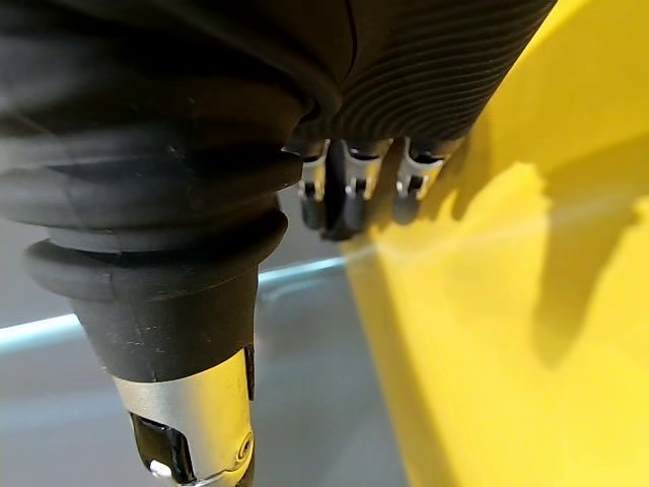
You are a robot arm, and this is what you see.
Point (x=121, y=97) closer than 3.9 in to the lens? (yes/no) Yes
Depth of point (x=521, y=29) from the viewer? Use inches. I'd estimate 2.6 in.
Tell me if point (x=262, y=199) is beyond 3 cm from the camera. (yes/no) Yes
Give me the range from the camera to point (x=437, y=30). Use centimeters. Its depth is about 6.2 cm.
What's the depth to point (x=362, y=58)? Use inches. Around 2.7 in.
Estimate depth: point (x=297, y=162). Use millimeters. That's 71 mm.
